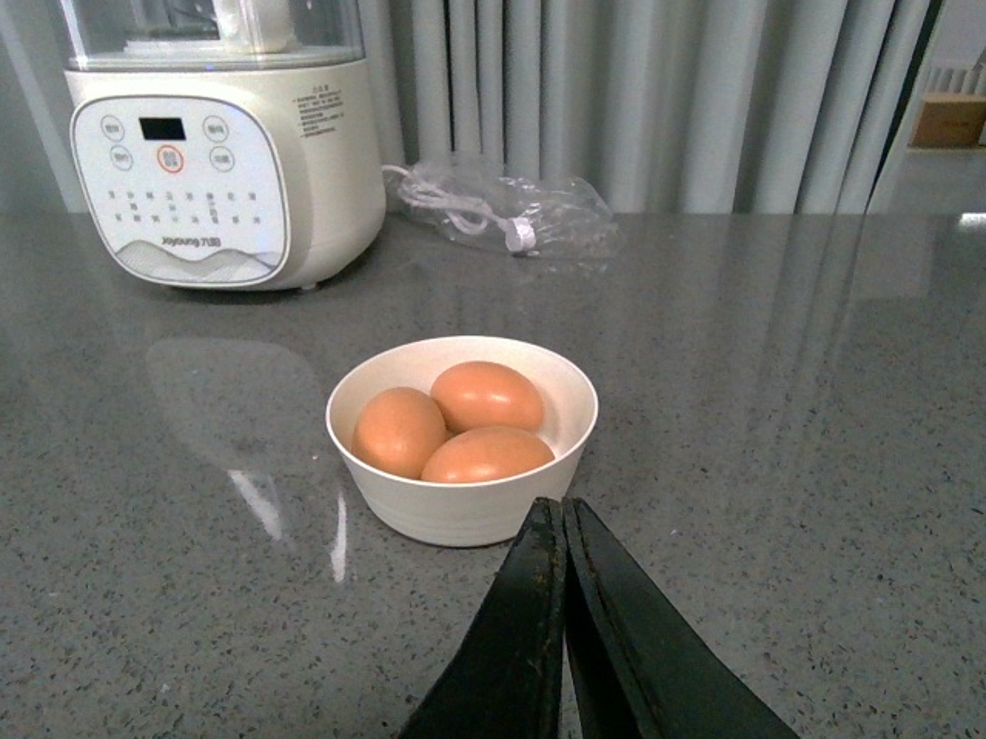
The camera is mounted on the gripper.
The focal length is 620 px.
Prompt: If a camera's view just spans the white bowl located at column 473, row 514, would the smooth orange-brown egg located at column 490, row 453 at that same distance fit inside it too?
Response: yes

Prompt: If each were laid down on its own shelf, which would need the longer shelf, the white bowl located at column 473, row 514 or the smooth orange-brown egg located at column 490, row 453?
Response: the white bowl

